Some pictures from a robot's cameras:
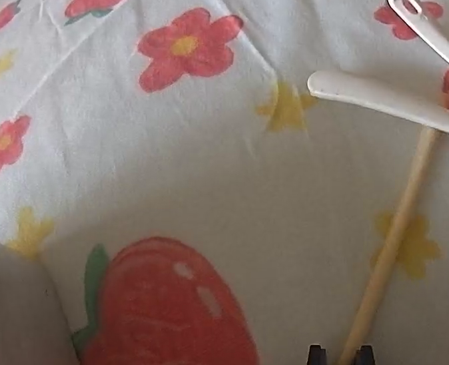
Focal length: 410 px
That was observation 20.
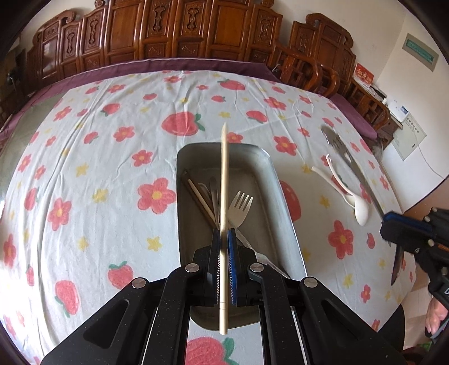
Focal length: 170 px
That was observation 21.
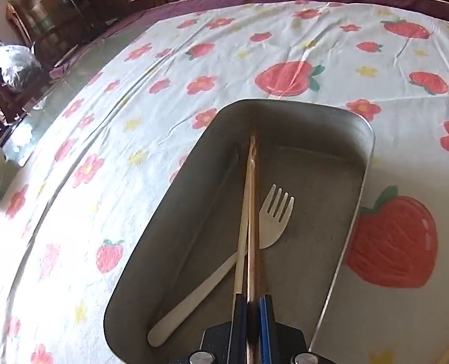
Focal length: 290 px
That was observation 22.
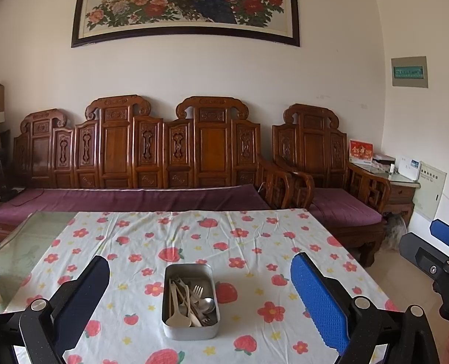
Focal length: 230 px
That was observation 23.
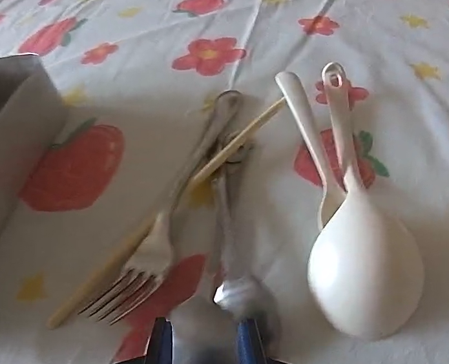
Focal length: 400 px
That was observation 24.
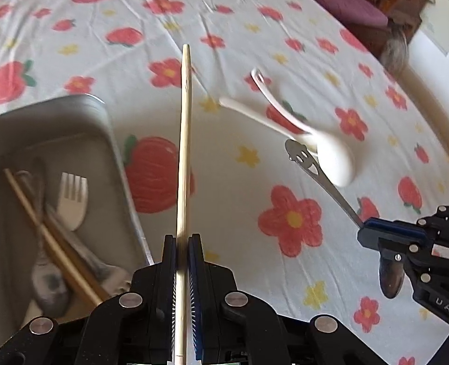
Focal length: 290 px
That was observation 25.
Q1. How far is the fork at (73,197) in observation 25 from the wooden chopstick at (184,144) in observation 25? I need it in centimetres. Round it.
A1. 12 centimetres.

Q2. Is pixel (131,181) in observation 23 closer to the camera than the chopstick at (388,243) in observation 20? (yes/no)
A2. No.

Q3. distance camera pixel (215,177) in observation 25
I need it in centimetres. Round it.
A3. 27 centimetres.

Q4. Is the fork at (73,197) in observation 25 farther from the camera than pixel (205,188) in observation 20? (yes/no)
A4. Yes.

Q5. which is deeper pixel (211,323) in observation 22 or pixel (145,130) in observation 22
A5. Pixel (145,130) in observation 22.

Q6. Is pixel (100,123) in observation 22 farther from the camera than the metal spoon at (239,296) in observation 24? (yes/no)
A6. Yes.

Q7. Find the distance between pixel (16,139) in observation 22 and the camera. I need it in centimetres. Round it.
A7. 59 centimetres.

